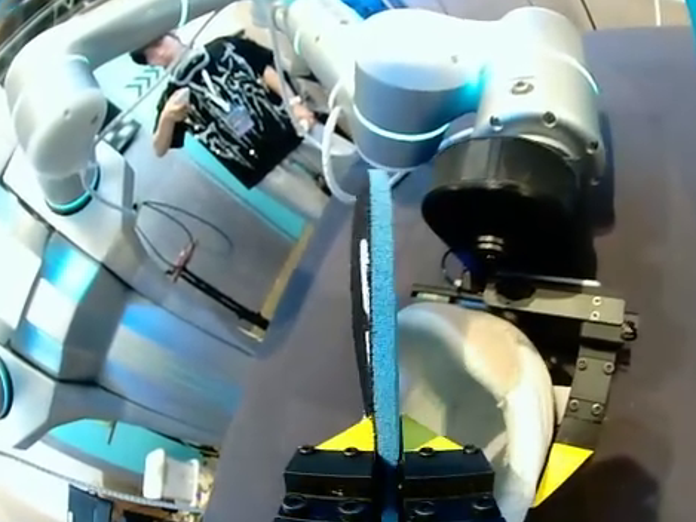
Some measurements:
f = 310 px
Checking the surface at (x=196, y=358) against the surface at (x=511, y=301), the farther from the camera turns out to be the surface at (x=196, y=358).
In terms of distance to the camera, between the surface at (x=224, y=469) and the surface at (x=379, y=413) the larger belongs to the surface at (x=224, y=469).
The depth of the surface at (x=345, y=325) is 32.1cm.
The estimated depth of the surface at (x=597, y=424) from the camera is 9.0cm.
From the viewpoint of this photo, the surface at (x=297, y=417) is 29.0cm away.
